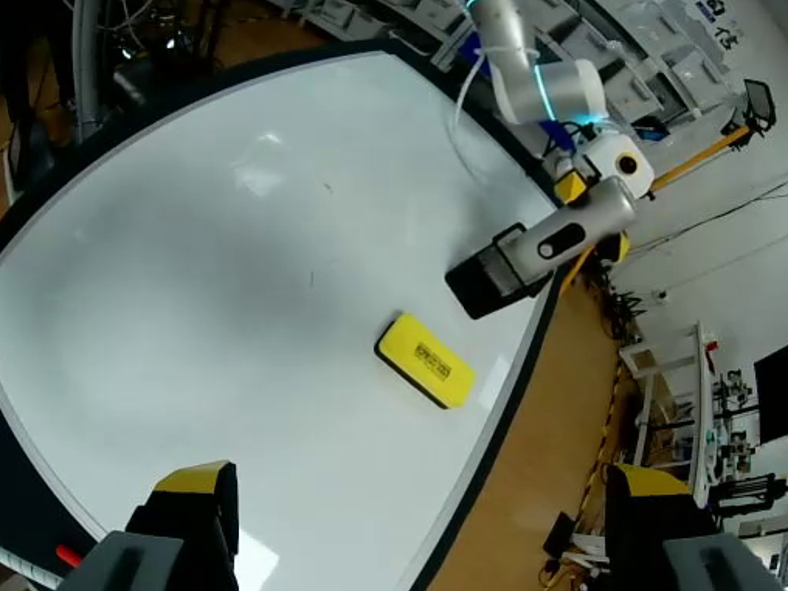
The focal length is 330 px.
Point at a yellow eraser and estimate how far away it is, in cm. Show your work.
Pixel: (408, 348)
Endpoints: (387, 328), (466, 399)
Span in pixels = √((466 - 387)² + (399 - 328)²) = 106 px
True span ≈ 11.3 cm
Distance = focal length · true span / span in pixels = 330 · 11.3 / 106 = 35.2 cm
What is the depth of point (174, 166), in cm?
25.6
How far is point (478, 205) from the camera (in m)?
0.502
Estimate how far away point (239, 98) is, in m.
0.320
